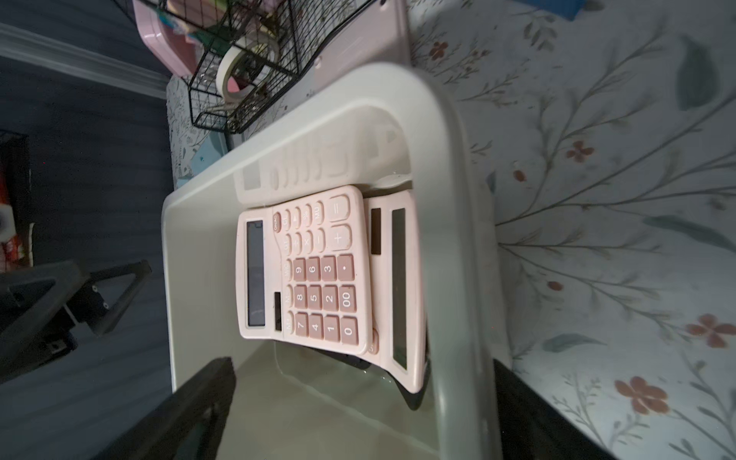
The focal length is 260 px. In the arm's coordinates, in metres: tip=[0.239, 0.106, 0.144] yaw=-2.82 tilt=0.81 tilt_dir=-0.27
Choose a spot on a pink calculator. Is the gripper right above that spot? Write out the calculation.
Pink calculator: at (328, 276)
Spot straight below the gripper: (476, 289)
Error right in the picture ~ -0.079 m
Error up in the picture ~ 0.009 m
Picture right, in the arm's axes = (cos(yaw), sin(yaw)) = (cos(-2.82), sin(-2.82)) = (-0.949, -0.316)
Picture up, in the arm's axes = (-sin(yaw), cos(yaw)) = (0.316, -0.949)
Move = error right * picture right + error up * picture up = -0.079 * (-0.949, -0.316) + 0.009 * (0.316, -0.949) = (0.078, 0.016) m
Goal = tip + move = (0.239, 0.106) + (0.078, 0.016) = (0.317, 0.122) m
Distance to move = sqrt(0.078**2 + 0.016**2) = 0.080 m
Lined up (within 0.02 m)? 0.080 >= 0.02, so no
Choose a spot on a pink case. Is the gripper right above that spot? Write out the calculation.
Pink case: at (167, 45)
Spot straight below the gripper: (476, 289)
Error right in the picture ~ -0.318 m
Error up in the picture ~ 0.237 m
Picture right, in the arm's axes = (cos(yaw), sin(yaw)) = (cos(-2.82), sin(-2.82)) = (-0.949, -0.316)
Picture up, in the arm's axes = (-sin(yaw), cos(yaw)) = (0.316, -0.949)
Move = error right * picture right + error up * picture up = -0.318 * (-0.949, -0.316) + 0.237 * (0.316, -0.949) = (0.377, -0.124) m
Goal = tip + move = (0.239, 0.106) + (0.377, -0.124) = (0.616, -0.018) m
Distance to move = sqrt(0.377**2 + (-0.124)**2) = 0.397 m
Lined up (within 0.02 m)? 0.397 >= 0.02, so no
